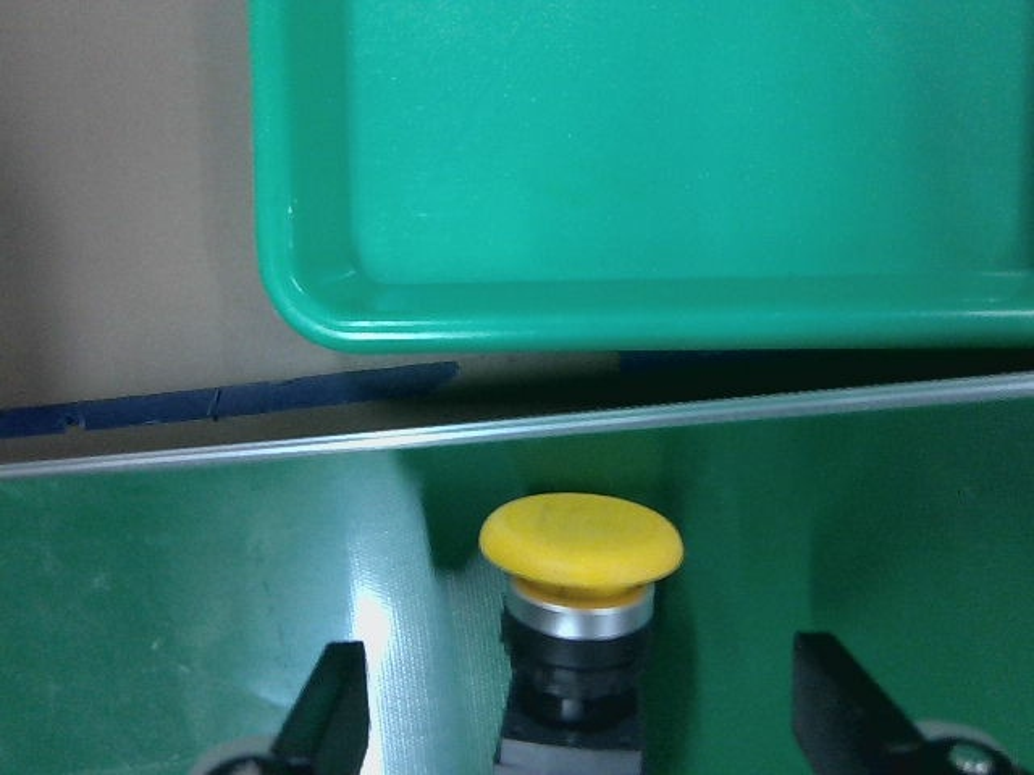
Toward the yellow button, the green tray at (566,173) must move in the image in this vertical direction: down.
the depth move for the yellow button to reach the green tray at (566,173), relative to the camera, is farther
